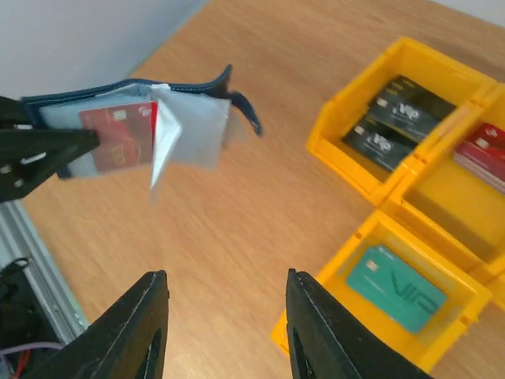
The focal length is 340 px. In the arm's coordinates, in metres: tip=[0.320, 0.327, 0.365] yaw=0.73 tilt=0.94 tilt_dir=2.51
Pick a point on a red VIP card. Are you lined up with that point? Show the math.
Red VIP card: pixel (125, 127)
Where the gripper would land if lowered vertically: (312, 324)
Gap right in the picture ≈ -0.109 m
Gap up in the picture ≈ 0.132 m
Picture right, in the arm's axes = (cos(yaw), sin(yaw)) = (cos(0.73), sin(0.73)) = (0.745, 0.667)
Picture up, in the arm's axes = (-sin(yaw), cos(yaw)) = (-0.667, 0.745)
Move = gap right × picture right + gap up × picture up = -0.109 × (0.745, 0.667) + 0.132 × (-0.667, 0.745) = (-0.169, 0.026) m
New position = tip + move = (0.320, 0.327) + (-0.169, 0.026) = (0.151, 0.353) m
Distance to move = √((-0.169)² + 0.026²) = 0.171 m
Lined up (within 0.02 m)? 0.171 ≥ 0.02, so no
